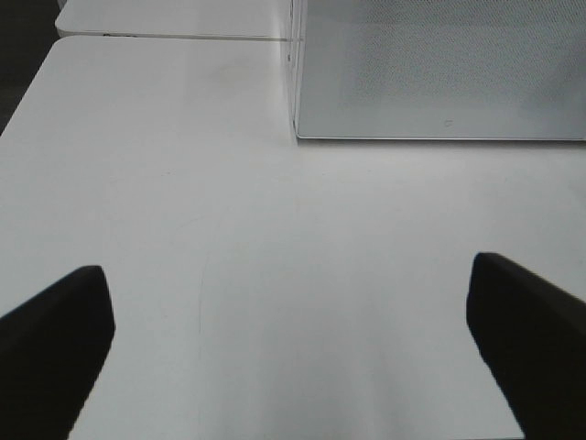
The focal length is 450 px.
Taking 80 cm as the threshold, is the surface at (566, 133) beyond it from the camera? no
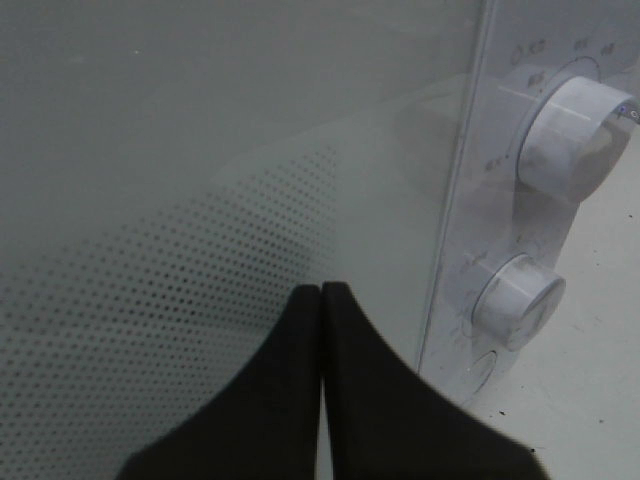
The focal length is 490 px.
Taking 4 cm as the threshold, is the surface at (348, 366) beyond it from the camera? yes
